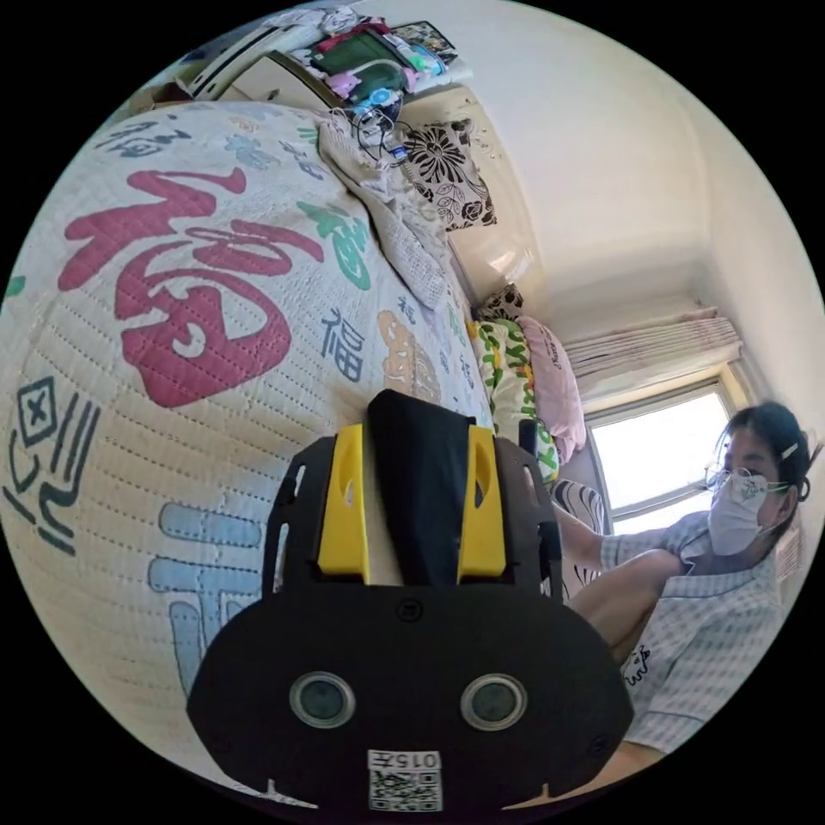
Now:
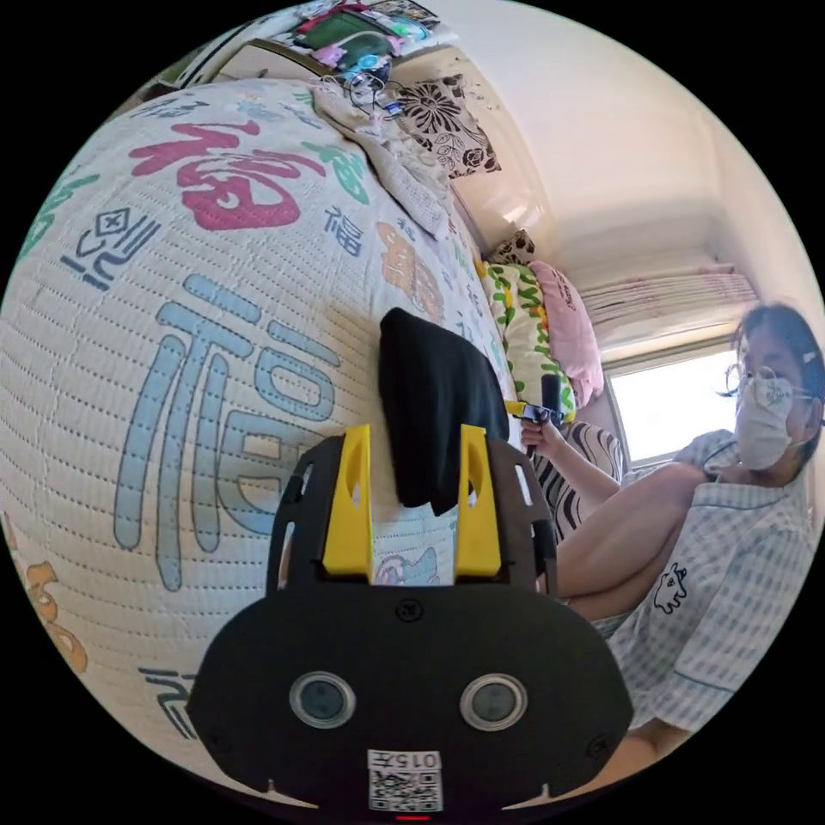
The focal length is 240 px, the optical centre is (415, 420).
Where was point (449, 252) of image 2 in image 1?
[445, 321]
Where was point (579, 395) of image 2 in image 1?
[562, 453]
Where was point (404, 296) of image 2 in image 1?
hidden
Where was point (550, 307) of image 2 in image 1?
[536, 366]
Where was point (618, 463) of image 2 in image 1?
[599, 518]
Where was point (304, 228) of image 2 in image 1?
[296, 363]
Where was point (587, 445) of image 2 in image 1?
[569, 503]
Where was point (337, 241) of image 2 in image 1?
[336, 366]
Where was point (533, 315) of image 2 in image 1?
[520, 375]
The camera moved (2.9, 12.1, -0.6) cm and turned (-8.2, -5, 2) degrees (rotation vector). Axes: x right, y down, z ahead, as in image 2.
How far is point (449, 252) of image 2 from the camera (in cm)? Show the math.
Same point in image 1: (445, 321)
Lens distortion: too large to triangulate
Estimated depth ≈ 62.6 cm
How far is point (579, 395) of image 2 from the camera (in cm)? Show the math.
Same point in image 1: (562, 453)
Lens distortion: too large to triangulate
Estimated depth ≈ 111.7 cm
